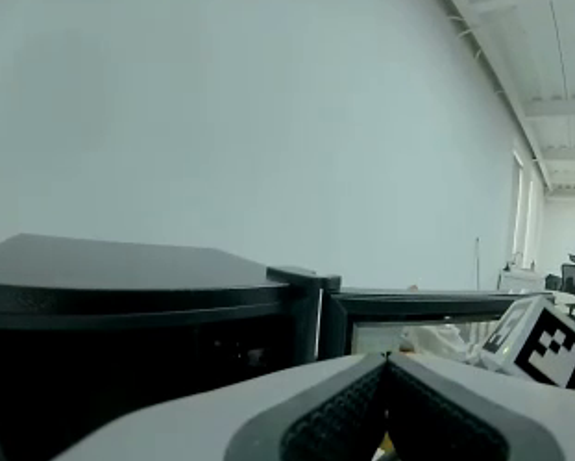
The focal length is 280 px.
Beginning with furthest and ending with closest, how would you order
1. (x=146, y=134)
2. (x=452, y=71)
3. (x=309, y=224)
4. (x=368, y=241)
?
(x=452, y=71), (x=368, y=241), (x=309, y=224), (x=146, y=134)

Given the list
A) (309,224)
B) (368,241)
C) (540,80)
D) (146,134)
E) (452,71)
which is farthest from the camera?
(540,80)

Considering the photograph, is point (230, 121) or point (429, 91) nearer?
point (230, 121)

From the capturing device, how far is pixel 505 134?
7.007 ft

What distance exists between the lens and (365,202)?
45.92 inches

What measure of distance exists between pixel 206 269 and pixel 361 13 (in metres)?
1.243

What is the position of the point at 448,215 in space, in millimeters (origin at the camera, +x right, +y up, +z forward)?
(1026, 88, 1591)

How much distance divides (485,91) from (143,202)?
251.8 cm

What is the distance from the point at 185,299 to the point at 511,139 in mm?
3313

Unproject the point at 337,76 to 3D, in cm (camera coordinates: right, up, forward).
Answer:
(16.8, 60.4, 99.8)

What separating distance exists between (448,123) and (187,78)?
4.981 feet

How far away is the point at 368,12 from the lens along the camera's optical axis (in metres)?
1.026

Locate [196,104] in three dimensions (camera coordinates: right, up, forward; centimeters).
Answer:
(-26.7, 34.3, 76.6)

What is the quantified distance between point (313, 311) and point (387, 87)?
1197mm

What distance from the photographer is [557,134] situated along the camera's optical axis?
7.653 ft

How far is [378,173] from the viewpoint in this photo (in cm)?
118.9

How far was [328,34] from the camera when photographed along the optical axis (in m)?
0.944

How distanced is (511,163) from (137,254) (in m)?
3.278

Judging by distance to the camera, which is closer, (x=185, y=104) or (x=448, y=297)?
(x=448, y=297)

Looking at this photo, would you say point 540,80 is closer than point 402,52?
No

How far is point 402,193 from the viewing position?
1.297m

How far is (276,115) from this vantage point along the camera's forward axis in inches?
35.45

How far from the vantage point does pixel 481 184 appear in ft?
6.098
